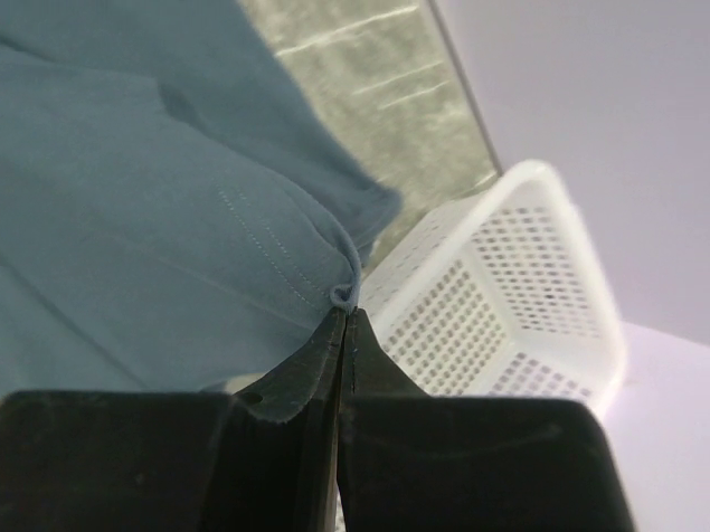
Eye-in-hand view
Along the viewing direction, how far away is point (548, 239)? 334 mm
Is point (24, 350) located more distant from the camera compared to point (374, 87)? Nope
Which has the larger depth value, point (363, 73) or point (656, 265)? Point (656, 265)
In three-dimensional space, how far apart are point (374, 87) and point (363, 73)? 13 mm
